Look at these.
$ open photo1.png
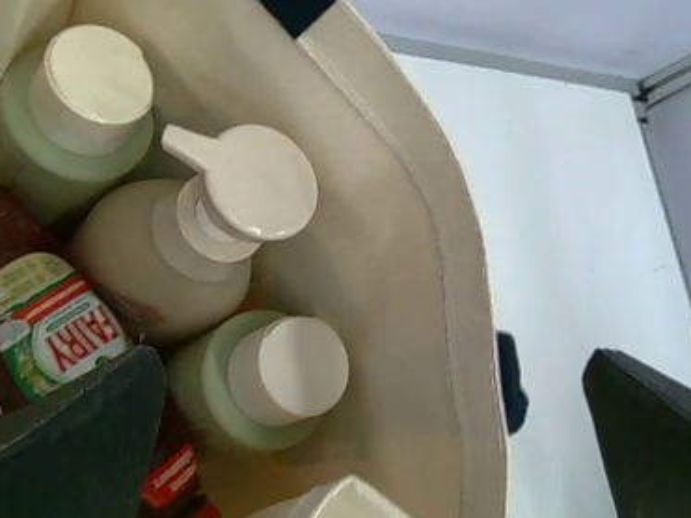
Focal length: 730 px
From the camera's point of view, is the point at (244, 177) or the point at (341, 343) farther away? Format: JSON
{"value": "point at (341, 343)"}
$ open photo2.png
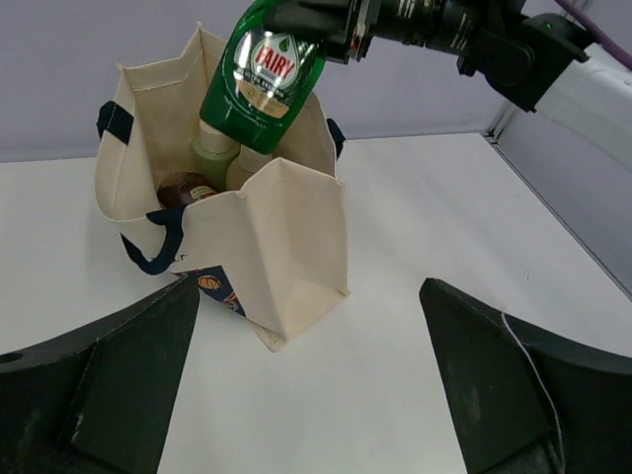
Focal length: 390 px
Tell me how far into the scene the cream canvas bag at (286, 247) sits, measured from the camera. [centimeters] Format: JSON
{"value_cm": 45.5}
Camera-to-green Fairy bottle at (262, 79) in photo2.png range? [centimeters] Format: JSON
{"value_cm": 36.9}
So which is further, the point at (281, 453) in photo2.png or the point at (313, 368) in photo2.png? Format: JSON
{"value": "point at (313, 368) in photo2.png"}
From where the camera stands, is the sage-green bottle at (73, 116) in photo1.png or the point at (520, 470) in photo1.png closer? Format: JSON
{"value": "sage-green bottle at (73, 116) in photo1.png"}
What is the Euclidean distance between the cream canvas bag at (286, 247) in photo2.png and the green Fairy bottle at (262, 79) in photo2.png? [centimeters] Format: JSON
{"value_cm": 18.5}
